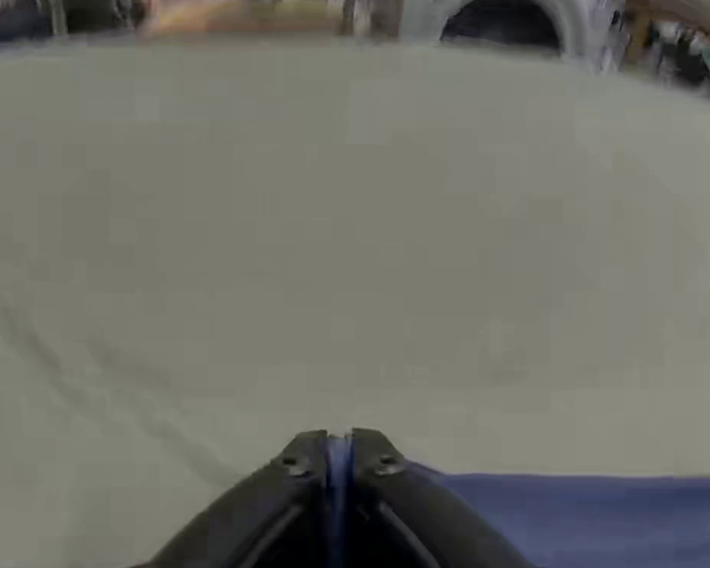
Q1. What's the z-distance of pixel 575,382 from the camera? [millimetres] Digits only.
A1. 288

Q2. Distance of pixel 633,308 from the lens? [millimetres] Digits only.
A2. 348

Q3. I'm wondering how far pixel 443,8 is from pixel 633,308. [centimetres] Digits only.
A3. 89.0

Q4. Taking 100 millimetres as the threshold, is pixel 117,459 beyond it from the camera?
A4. yes

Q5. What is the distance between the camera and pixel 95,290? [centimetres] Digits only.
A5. 28.1

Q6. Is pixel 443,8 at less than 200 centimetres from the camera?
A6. yes

